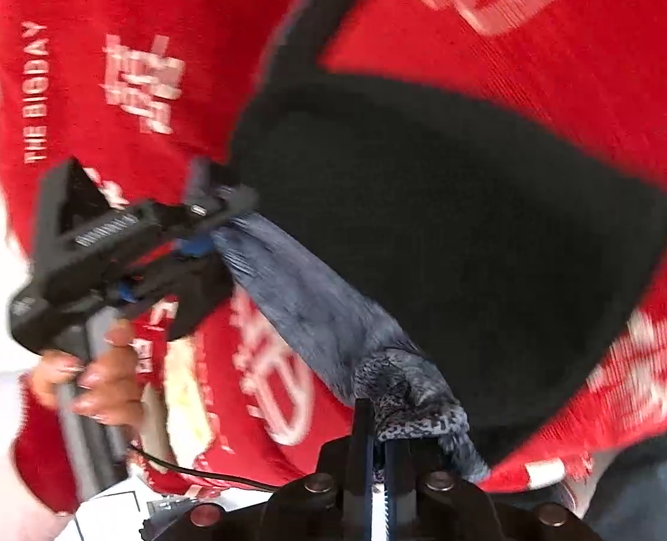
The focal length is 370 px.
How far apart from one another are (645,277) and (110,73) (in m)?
0.613

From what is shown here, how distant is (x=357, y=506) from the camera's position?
0.067 metres

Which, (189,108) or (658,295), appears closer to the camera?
(658,295)

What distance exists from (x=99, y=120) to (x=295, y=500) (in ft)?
2.041

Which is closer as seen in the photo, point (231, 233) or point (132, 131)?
point (231, 233)

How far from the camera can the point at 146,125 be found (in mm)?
471

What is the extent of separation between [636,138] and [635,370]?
0.087m

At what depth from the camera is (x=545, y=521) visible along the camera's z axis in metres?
0.051

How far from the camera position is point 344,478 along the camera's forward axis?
76 millimetres

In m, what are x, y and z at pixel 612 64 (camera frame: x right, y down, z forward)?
(0.104, -0.086, 0.093)

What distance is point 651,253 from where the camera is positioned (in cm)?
8.9

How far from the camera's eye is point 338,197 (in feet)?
0.550

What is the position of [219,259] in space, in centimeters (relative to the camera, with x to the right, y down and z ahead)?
(-6.7, -0.8, 20.8)

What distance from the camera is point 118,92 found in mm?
428

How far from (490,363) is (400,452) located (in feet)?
0.182

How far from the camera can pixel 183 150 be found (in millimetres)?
514

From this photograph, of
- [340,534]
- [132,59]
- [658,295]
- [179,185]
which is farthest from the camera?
[179,185]

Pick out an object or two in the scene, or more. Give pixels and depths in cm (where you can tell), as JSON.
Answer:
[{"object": "dark pants", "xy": [472, 245]}, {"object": "red blanket", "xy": [621, 61], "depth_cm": 8.9}]
